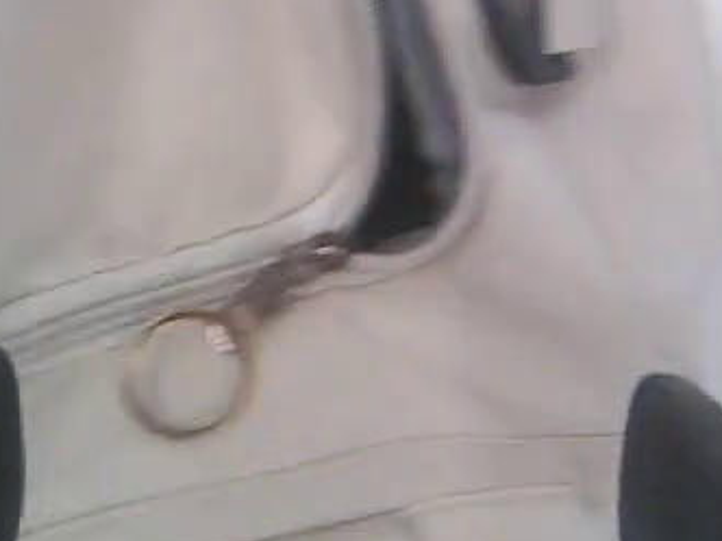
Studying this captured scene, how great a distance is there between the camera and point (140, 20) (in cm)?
28.5

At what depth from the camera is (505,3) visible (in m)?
0.25

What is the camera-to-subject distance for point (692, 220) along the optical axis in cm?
24.9

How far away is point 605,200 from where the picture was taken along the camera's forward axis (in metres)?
0.25

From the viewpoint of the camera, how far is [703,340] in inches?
16.60

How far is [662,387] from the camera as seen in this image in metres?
0.12

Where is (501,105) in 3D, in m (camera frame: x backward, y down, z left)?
(-0.252, -0.039, -0.033)

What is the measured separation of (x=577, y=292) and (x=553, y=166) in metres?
0.03

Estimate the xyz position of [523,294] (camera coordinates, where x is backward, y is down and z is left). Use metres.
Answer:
(-0.255, 0.005, -0.038)

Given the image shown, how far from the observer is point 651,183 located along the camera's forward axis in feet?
0.83

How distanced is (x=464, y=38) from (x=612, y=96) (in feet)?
0.13

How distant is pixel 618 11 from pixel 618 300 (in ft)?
0.24

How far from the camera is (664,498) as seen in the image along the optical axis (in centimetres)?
11.1

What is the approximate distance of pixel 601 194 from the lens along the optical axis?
254 millimetres

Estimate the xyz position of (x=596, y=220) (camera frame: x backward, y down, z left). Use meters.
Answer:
(-0.251, -0.012, -0.055)

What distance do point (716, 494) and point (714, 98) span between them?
179 mm

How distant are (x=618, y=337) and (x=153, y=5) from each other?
0.488 feet
